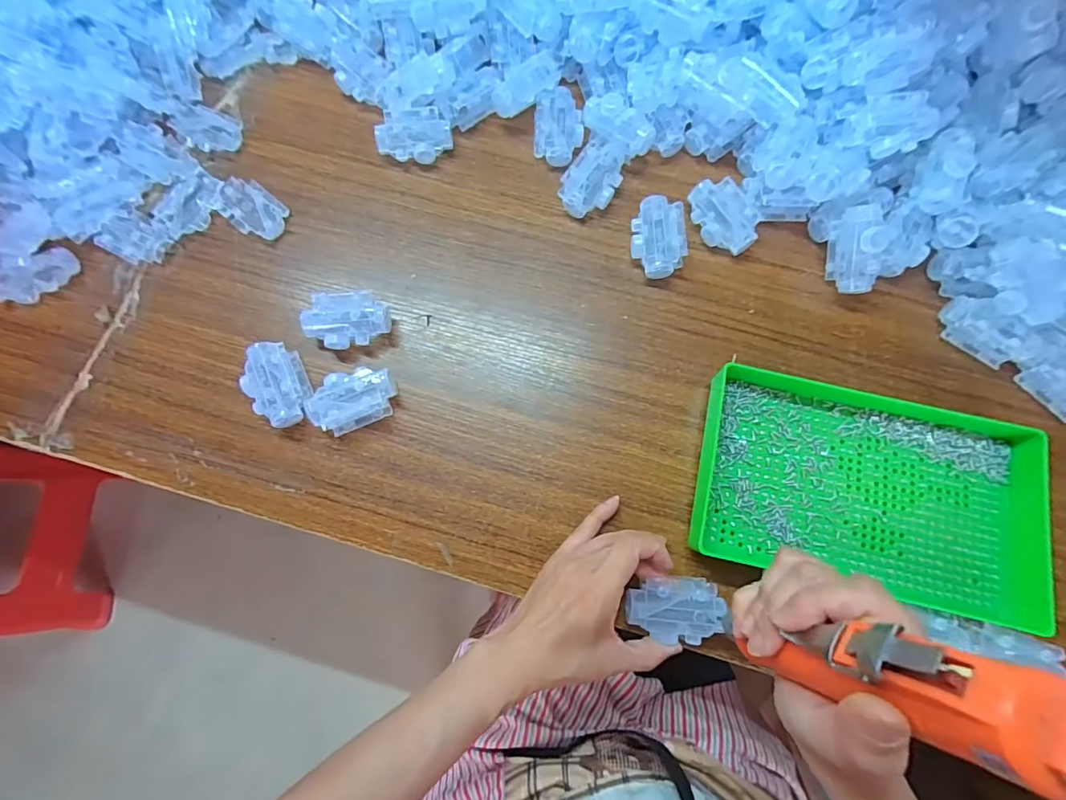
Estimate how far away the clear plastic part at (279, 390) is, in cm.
39.5
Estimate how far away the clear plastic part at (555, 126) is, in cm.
45.3
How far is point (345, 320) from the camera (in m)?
0.395
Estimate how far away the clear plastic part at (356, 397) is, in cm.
39.0
